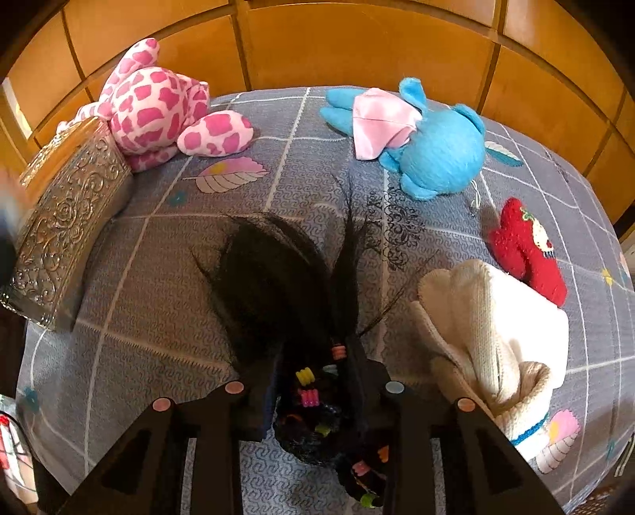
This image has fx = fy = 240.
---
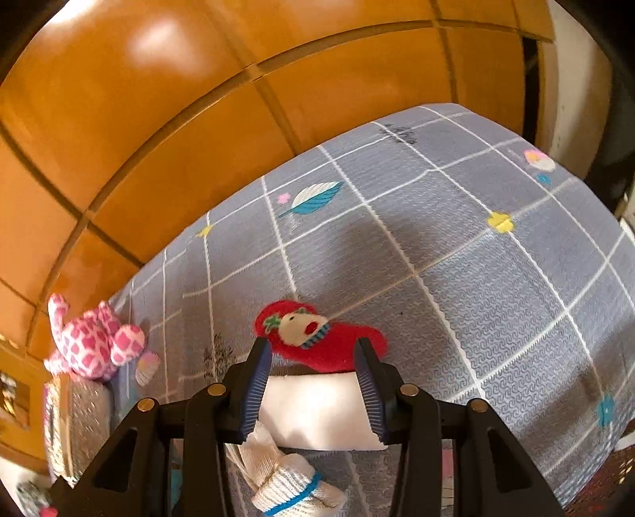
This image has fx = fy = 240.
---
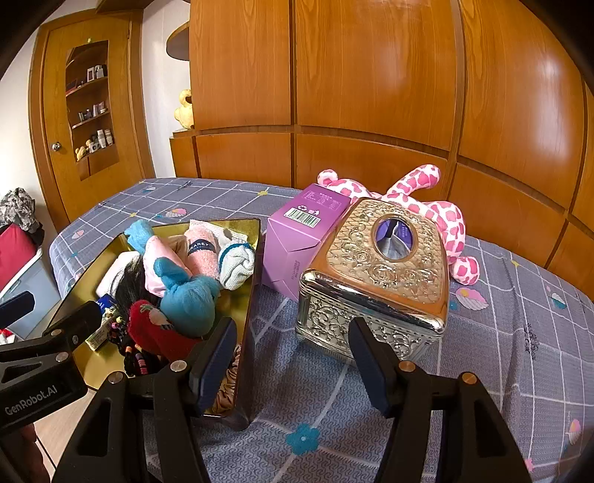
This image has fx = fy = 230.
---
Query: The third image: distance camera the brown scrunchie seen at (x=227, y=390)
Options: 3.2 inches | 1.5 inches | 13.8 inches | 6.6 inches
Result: 6.6 inches
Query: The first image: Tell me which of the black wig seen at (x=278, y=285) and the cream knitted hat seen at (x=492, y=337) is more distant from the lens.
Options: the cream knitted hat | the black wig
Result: the black wig
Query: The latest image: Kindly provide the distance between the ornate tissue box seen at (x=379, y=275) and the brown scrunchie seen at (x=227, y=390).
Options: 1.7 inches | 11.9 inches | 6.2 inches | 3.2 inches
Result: 6.2 inches
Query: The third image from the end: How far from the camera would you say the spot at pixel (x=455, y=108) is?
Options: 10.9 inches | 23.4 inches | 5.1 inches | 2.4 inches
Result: 5.1 inches
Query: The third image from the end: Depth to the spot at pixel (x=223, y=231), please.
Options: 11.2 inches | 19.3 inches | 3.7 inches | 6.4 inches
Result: 6.4 inches
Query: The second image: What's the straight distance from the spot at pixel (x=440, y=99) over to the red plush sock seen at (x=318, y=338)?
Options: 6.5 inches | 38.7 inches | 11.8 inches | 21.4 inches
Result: 21.4 inches
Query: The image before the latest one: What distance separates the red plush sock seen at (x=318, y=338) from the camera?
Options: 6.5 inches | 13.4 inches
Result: 6.5 inches
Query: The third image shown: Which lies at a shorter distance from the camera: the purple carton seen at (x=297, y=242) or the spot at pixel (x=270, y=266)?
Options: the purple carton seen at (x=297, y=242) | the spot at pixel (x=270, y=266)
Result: the purple carton seen at (x=297, y=242)
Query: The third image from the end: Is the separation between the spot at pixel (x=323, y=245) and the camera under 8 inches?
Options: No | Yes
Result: Yes
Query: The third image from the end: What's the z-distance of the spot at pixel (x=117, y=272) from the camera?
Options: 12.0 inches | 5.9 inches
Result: 5.9 inches
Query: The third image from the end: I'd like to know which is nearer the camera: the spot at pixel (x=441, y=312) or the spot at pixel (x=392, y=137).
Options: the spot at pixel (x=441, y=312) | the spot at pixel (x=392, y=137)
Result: the spot at pixel (x=441, y=312)
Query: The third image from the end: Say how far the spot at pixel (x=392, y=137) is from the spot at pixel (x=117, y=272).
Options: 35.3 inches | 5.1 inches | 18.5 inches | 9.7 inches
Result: 9.7 inches
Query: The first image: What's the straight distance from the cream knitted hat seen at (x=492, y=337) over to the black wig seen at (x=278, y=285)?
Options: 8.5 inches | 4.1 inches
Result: 4.1 inches
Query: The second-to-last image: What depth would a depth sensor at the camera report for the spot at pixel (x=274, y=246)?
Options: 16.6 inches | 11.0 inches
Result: 11.0 inches
